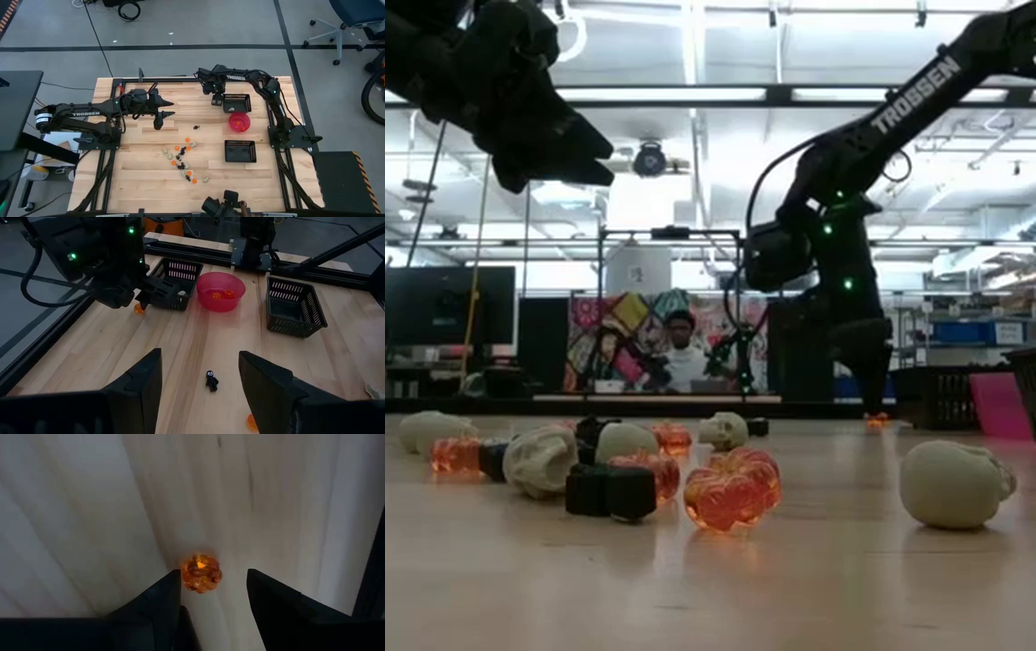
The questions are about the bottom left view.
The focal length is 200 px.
Please estimate the fingertips' distance from the orange trinket at (202, 574).
Roughly 0.3 inches.

